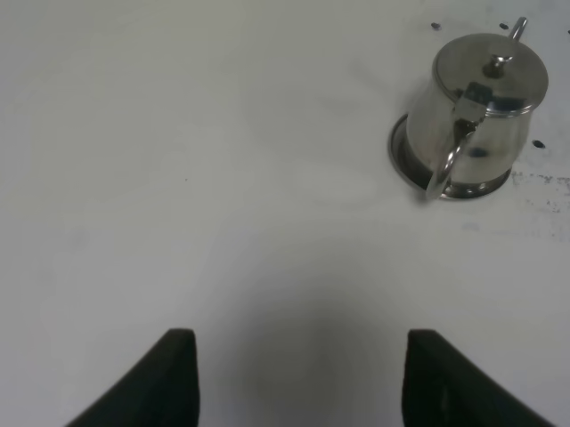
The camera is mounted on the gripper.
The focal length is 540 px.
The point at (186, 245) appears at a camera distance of 37.2 centimeters.
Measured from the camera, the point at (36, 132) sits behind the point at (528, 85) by 9.4 centimeters.
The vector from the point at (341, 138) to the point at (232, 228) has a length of 12.4 centimeters.
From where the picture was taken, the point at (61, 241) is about 36.8 centimeters away.
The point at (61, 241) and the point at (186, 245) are 8.3 centimeters apart.
